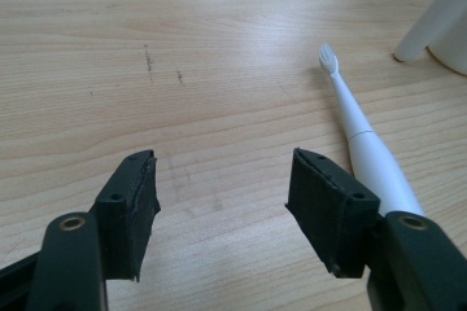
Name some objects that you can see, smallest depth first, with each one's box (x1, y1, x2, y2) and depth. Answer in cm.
white electric toothbrush: [320, 44, 424, 216], 16.2 cm
white plastic object: [349, 132, 424, 216], 16.2 cm
white plastic object: [331, 71, 374, 140], 18.4 cm

